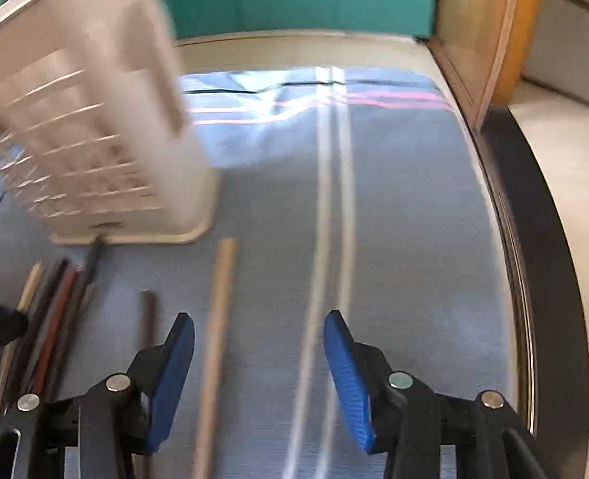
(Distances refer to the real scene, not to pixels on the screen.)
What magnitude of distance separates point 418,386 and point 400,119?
0.189m

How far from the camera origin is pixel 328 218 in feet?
0.593

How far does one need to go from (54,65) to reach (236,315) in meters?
0.139

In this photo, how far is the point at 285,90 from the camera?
241 mm

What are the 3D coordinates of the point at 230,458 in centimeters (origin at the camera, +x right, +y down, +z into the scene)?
(-2.6, 9.6, 11.6)

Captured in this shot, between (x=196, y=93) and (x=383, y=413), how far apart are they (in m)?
0.266

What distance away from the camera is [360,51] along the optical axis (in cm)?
106.9

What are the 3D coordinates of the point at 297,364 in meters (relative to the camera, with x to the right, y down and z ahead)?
(0.002, 0.056, 0.140)

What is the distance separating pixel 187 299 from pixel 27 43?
0.474 feet

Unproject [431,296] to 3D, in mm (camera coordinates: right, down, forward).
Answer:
(68, 28, 149)

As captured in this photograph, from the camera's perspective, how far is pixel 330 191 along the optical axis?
190 mm

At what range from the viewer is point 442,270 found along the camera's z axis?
15.5cm

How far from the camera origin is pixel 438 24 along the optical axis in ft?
3.201

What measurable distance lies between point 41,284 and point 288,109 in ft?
0.737

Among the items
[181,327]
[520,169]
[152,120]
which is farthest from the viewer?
[520,169]

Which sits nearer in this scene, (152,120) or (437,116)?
(152,120)

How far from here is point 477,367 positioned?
0.409ft

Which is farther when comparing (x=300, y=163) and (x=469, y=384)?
(x=300, y=163)

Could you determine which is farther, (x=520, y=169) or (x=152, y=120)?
(x=520, y=169)

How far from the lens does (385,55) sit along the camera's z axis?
3.435ft

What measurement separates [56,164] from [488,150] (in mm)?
940

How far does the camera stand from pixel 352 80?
23.9 cm

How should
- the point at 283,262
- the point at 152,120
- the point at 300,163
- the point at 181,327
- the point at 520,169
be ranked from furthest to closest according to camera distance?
the point at 520,169
the point at 300,163
the point at 283,262
the point at 152,120
the point at 181,327
